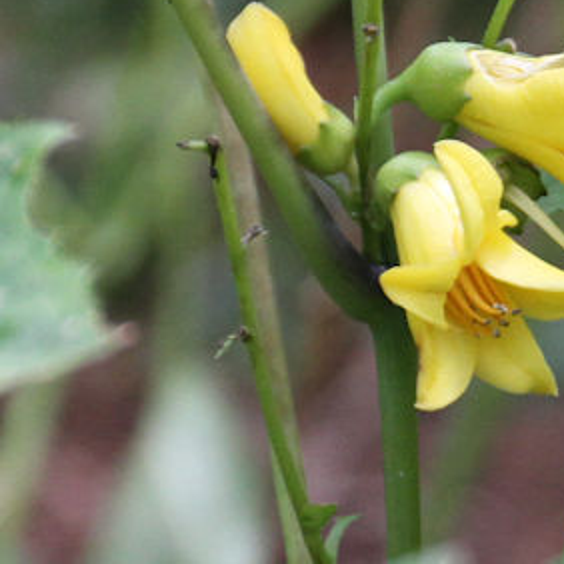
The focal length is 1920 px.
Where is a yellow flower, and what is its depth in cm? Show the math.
Location: (473, 283)
Endpoints: (435, 147), (507, 391)
Size in the image = √((507 - 435)² + (391 - 147)²) = 254 px
Real size ≈ 3.3 cm
Depth = focal length × real size / size in the image = 1920 × 3.3 / 254 = 24.9 cm
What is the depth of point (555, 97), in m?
0.247
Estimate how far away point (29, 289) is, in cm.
27.3
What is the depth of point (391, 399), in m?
0.257
